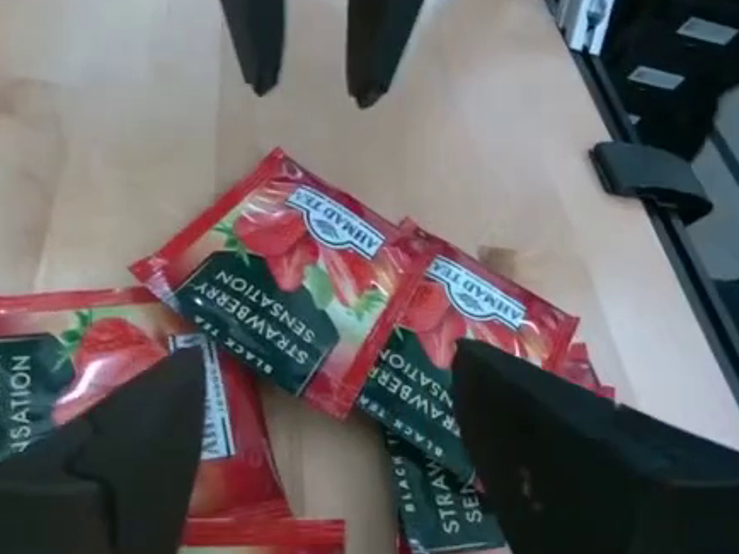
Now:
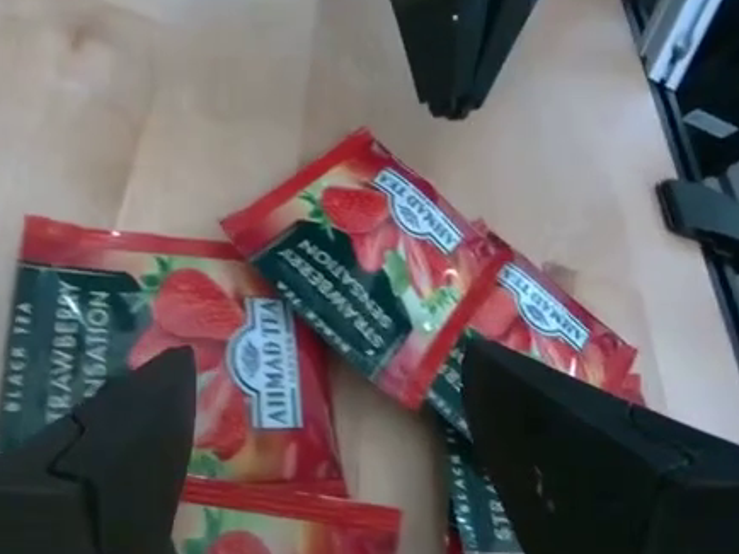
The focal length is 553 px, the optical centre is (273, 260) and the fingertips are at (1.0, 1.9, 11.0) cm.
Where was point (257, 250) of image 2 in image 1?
[175, 288]
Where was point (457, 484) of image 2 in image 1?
[401, 485]
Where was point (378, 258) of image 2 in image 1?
[297, 275]
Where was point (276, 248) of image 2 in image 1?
[193, 283]
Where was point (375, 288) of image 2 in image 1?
[296, 305]
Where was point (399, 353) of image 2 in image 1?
[326, 364]
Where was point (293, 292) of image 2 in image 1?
[210, 323]
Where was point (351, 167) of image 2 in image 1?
[265, 192]
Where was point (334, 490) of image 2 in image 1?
[276, 511]
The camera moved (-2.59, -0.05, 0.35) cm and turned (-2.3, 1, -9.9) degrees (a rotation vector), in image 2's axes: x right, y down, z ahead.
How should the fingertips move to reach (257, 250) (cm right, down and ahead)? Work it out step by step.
Match in image 1: (175, 288)
Lens distortion: small
Corrected for the turn = (175, 288) rotated by (2.3, -1, 9.9) degrees = (164, 248)
Shift in x = 164 - 257 = -93 px
Pixels from centre = 164 - 273 = -109 px
Depth = (focal length * move right - pixels from centre * move ahead) / shift = (553 * (-2.59) - (-109) * 0.35) / (-93) = (-1432.27 - (-38.15)) / (-93) = -1394.12 / (-93) = 15.0 cm
Right of the camera = (x - centre x) * depth / focal length = (257 - 273) * 15.0 / 553 = -0.4 cm
Down from the camera = (y - centre y) * depth / focal length = (250 - 260) * 15.0 / 553 = -0.3 cm
Offset = (right, down, depth) - fingertips = (-0.4, -0.3, 15.0) - (1.0, 1.9, 11.0) = (-1.4, -2.2, 4.0) cm
Between the fingers? no
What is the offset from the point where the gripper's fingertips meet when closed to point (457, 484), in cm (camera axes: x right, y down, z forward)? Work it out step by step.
Match in image 1: (401, 485)
Lens distortion: small
Corrected for the turn = (401, 485) rotated by (2.3, -1, 9.9) degrees = (351, 476)
Shift in x = 351 - 457 = -106 px
Pixels from centre = 351 - 273 = 78 px
Depth = (focal length * move right - pixels from centre * move ahead) / shift = (553 * (-2.59) - 78 * 0.35) / (-106) = (-1432.27 - 27.3) / (-106) = -1459.57 / (-106) = 13.8 cm
Right of the camera = (x - centre x) * depth / focal length = (457 - 273) * 13.8 / 553 = 4.6 cm
Down from the camera = (y - centre y) * depth / focal length = (484 - 260) * 13.8 / 553 = 5.6 cm
Offset = (right, down, depth) - fingertips = (4.6, 5.6, 13.8) - (1.0, 1.9, 11.0) = (3.6, 3.7, 2.8) cm
Between the fingers? no
